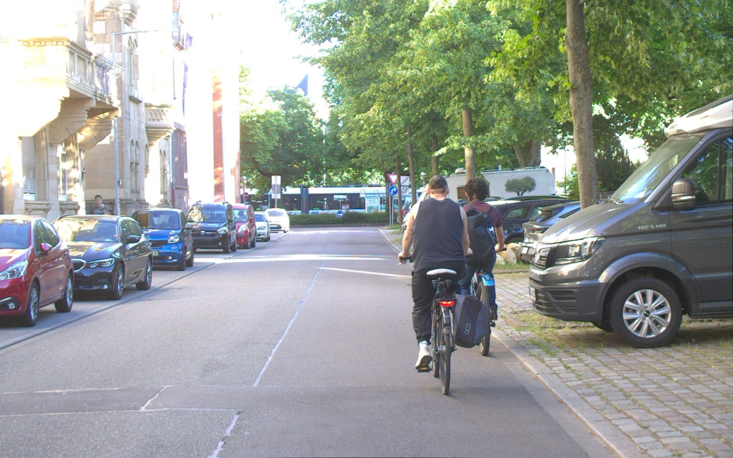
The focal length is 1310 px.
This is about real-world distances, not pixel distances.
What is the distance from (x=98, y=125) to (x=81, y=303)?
13.8 m

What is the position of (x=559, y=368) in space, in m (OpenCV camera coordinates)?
(1.79, 1.31, 11.97)

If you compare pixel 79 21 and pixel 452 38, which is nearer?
pixel 452 38

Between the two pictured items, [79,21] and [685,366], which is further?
[79,21]

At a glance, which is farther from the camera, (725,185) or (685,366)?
(725,185)

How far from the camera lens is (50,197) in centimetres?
3256

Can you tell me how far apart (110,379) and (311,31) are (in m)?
18.1

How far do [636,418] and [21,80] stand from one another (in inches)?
894

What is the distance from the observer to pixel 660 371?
1151 cm

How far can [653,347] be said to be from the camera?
41.9 feet

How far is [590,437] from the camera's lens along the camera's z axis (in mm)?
8773

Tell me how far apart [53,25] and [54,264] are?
1360 centimetres

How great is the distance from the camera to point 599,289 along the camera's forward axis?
12740 mm

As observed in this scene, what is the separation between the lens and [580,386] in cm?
1073

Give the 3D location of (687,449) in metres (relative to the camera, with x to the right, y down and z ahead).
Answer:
(1.95, 1.35, 7.87)

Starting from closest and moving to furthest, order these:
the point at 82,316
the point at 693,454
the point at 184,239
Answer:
the point at 693,454
the point at 82,316
the point at 184,239

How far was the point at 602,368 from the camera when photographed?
11.8 m

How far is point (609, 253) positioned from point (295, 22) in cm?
1744

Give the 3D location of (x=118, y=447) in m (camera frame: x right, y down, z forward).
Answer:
(-1.55, 1.41, 8.29)

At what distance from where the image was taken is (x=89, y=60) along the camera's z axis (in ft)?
101

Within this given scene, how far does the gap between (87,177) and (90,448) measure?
28691mm

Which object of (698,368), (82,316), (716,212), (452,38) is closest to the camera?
(698,368)

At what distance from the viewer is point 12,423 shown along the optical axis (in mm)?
9527
